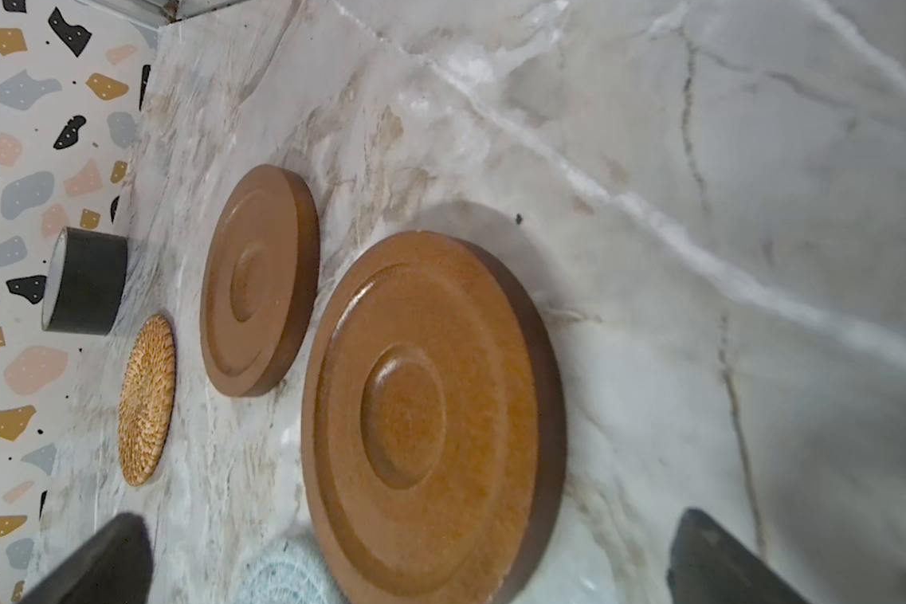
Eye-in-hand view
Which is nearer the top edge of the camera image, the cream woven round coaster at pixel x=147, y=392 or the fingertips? the cream woven round coaster at pixel x=147, y=392
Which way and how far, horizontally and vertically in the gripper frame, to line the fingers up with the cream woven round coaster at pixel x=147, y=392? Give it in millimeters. left by 176 millimeters and down by 168 millimeters
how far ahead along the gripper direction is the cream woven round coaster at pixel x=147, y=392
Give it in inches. roughly 8.8 inches
